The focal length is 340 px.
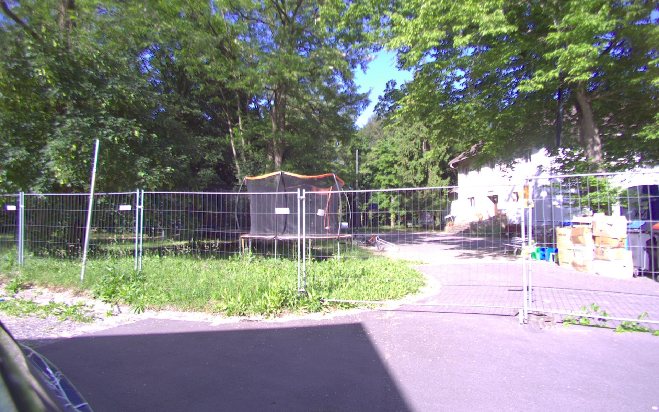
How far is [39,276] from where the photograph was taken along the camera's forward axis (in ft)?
23.1

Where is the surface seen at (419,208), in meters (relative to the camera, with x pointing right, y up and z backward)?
(10.31, -0.34, -37.06)

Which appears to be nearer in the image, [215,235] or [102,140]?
[102,140]

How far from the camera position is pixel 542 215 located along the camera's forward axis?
25211 mm

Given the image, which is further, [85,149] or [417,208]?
[417,208]

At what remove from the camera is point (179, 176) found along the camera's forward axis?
10417 millimetres

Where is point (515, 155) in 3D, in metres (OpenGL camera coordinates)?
(7.85, 2.00, -14.08)

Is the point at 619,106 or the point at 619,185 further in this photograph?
the point at 619,106

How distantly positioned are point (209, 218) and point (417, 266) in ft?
26.0

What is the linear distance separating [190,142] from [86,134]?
3384 mm

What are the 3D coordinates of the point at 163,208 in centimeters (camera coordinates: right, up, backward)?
(-476, -10, -1012)

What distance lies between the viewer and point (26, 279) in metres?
7.19

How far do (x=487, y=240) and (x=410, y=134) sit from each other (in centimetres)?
1770

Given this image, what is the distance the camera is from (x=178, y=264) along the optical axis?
9.58 m

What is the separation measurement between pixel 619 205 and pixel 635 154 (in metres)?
2.44

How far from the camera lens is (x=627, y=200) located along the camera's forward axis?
10.1 m

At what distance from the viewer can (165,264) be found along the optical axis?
906 cm

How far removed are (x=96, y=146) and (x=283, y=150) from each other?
1253 cm

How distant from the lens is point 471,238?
26.0 meters

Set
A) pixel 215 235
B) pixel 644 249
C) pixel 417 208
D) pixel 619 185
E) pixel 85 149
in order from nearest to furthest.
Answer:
pixel 85 149 < pixel 644 249 < pixel 619 185 < pixel 215 235 < pixel 417 208

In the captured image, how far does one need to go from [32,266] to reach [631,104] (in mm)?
17961

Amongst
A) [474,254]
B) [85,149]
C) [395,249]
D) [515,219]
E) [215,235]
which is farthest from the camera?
[515,219]

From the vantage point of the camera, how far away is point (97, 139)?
790 cm
